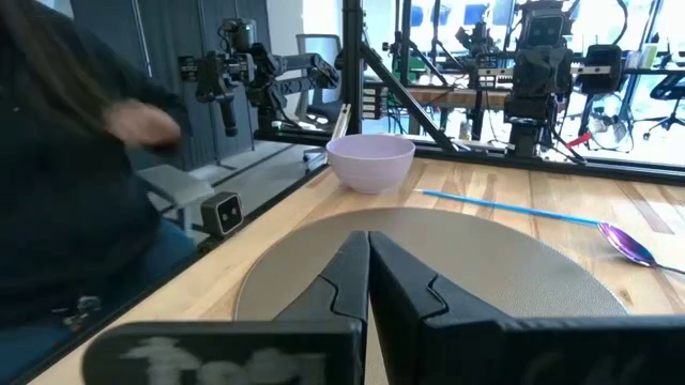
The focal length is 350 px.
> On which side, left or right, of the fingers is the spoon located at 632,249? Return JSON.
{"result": "right"}
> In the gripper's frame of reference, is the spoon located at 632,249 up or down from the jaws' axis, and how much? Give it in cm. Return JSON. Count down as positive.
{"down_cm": 15}
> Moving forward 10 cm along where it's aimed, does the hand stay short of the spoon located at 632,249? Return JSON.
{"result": true}
